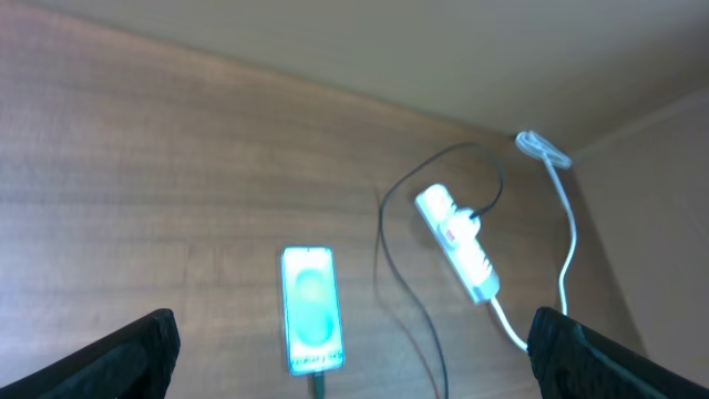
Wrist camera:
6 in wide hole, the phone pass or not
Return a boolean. True
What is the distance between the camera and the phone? Approximately 17.4 in
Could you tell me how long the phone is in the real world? Approximately 5.9 in
